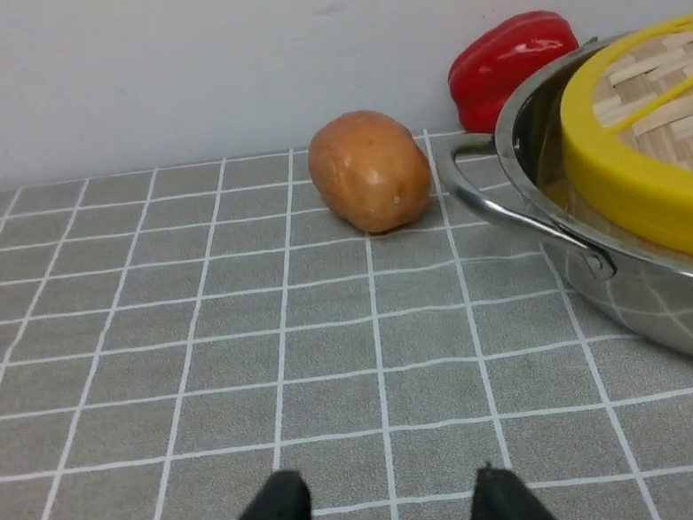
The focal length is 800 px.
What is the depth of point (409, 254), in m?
0.431
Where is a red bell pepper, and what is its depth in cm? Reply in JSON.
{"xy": [529, 41], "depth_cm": 47.5}
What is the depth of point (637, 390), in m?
0.327
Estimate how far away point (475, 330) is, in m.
0.371
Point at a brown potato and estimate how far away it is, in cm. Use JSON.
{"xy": [371, 174], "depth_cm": 42.0}
